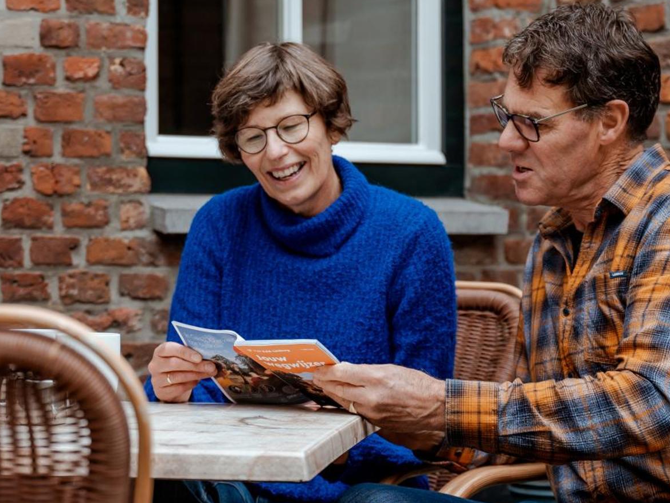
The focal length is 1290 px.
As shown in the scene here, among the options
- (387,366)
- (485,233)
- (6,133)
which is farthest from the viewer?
(485,233)

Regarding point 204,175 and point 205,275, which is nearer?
point 205,275

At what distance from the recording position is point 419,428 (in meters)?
1.99

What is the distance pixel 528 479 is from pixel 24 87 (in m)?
1.81

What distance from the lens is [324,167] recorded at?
255 centimetres

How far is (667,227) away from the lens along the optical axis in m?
1.97

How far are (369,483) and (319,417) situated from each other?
21 centimetres

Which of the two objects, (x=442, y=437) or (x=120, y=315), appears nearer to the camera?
(x=442, y=437)

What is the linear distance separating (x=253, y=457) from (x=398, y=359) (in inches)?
33.6

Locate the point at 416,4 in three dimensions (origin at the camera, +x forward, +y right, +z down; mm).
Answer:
(4336, 275, -827)

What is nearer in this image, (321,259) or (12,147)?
(321,259)

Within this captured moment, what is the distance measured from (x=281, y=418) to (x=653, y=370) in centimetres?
56

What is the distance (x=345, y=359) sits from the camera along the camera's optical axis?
8.01 ft

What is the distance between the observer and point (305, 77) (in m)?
2.51

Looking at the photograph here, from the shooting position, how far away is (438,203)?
13.6 feet

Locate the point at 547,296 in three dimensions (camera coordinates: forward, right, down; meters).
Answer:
(2.22, 0.36, 0.08)

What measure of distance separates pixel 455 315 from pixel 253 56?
65 centimetres

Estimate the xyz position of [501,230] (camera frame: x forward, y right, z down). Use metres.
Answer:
(4.14, 0.53, -0.07)

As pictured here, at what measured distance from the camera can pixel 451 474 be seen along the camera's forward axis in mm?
2715

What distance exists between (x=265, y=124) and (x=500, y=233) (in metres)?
1.80

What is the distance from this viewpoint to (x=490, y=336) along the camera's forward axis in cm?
285

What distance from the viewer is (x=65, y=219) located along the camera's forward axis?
3.57m

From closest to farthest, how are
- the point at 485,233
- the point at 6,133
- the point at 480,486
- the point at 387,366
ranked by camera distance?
1. the point at 387,366
2. the point at 480,486
3. the point at 6,133
4. the point at 485,233
